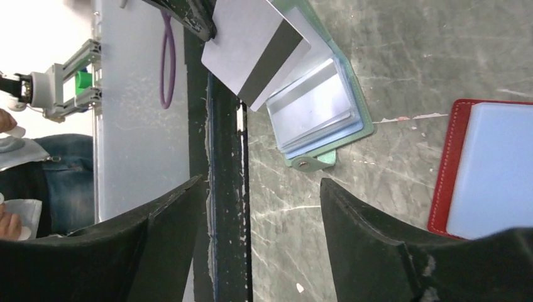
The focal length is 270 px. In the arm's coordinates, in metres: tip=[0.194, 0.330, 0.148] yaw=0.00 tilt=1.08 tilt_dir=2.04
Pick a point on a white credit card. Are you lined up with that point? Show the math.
White credit card: pixel (254, 53)
Where the gripper would land, going straight down: (362, 174)
Gap right in the image ≈ -0.002 m
Gap up in the image ≈ 0.072 m
Image right, in the arm's axes = (cos(yaw), sin(yaw)) = (cos(0.00), sin(0.00)) = (1.000, 0.000)
Image up, in the arm's axes = (-sin(yaw), cos(yaw)) = (0.000, 1.000)
Move = gap right × image right + gap up × image up = -0.002 × (1.000, 0.000) + 0.072 × (0.000, 1.000) = (-0.002, 0.072) m
Target = tip + move = (0.194, 0.330) + (-0.002, 0.072) = (0.192, 0.402) m
Length of the move = √((-0.002)² + 0.072²) = 0.072 m
Lined up (within 0.02 m)? 0.072 ≥ 0.02, so no
